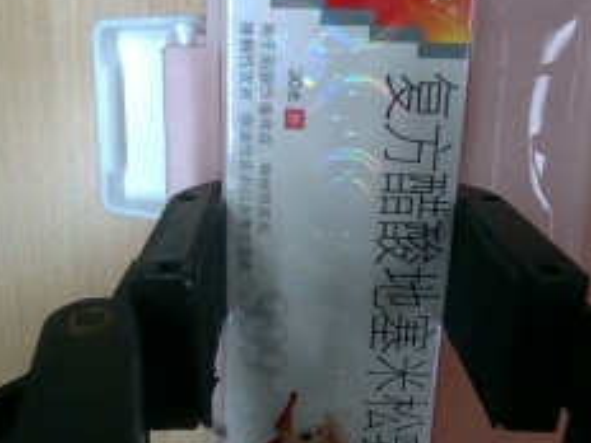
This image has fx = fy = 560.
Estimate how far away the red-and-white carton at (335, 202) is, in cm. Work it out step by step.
Real span ~ 3.9 cm
Opposite edges: (224, 198), (453, 207)
Span in the image = sqrt((453 - 224)**2 + (207 - 198)**2) = 229 px
Distance = focal length * real span / span in the image = 560 * 3.9 / 229 = 9.5 cm
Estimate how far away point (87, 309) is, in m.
0.07
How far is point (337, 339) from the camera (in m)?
0.10
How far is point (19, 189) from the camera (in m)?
0.24
